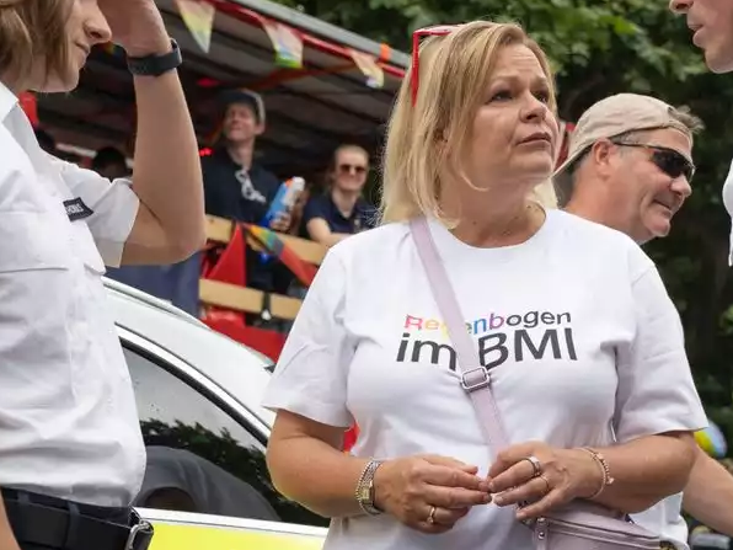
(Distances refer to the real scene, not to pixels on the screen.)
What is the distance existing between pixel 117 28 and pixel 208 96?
7.61m

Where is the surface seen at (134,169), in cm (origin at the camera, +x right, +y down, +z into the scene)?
(-40, -18, 309)

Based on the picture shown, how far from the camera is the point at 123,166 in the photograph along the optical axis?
9.23 m

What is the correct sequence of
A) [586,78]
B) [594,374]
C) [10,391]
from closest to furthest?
[10,391] < [594,374] < [586,78]

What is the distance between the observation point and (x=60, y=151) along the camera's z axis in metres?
10.1

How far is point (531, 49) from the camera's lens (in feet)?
10.6

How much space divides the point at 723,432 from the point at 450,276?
51.5ft

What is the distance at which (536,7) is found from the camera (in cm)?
1514

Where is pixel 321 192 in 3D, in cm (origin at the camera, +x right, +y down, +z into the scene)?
(-27, -49, 1071)

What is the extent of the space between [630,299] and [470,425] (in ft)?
1.19

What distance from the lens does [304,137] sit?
11.7 m

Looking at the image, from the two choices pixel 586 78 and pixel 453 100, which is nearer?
pixel 453 100

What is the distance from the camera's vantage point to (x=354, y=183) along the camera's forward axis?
10137 mm

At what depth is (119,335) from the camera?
148 inches

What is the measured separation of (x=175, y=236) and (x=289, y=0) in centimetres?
1270

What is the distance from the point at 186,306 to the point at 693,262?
11031mm

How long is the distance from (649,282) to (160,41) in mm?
925

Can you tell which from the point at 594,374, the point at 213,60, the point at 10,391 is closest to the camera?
the point at 10,391

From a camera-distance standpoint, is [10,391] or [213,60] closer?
[10,391]

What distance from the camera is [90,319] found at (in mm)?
2391

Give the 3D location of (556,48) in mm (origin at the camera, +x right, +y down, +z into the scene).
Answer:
(1602, -1910, 15002)

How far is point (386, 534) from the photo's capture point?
2.89 meters
